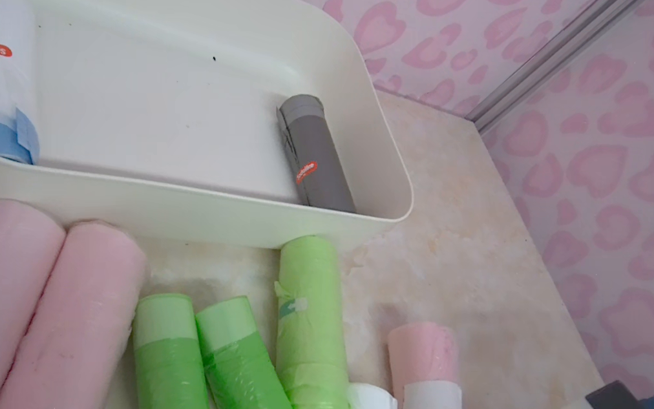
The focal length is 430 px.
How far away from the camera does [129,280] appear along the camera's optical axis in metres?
0.240

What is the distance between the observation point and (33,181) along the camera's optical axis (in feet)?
0.704

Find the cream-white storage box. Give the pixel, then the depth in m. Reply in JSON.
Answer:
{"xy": [188, 214], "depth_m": 0.284}

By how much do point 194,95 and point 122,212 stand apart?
0.186m

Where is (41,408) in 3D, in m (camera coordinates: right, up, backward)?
(-0.135, -0.090, -0.179)

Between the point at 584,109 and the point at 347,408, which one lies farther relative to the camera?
the point at 584,109

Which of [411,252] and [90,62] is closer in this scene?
[90,62]

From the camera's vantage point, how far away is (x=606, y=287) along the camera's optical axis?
67.5cm

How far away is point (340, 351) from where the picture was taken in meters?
0.305

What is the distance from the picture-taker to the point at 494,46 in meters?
0.719

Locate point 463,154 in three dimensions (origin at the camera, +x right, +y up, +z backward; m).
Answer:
(0.197, 0.066, -0.706)

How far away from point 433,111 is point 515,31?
0.146 meters

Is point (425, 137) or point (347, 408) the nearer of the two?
point (347, 408)

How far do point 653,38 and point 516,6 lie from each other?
0.599 ft

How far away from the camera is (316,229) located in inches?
13.78

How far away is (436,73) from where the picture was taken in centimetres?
72.2

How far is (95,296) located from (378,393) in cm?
20.3

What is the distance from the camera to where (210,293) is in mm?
317
